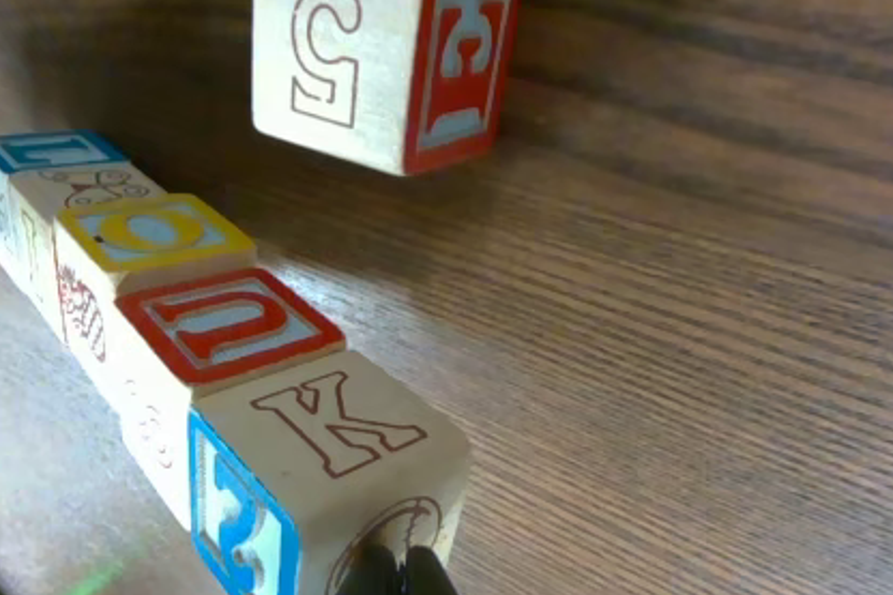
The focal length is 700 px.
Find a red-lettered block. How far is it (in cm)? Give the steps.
Position in the image: (228, 327)
Opposite edges: (127, 442), (271, 277)
Size in the image = sqrt((271 - 127)**2 + (442 - 277)**2) = 219 px
Actual size ~ 3.9 cm
Depth = focal length * actual size / size in the image = 700 * 3.9 / 219 = 12.5 cm
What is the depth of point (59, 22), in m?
0.184
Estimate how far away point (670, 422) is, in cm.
12.5
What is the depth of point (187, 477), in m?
0.105
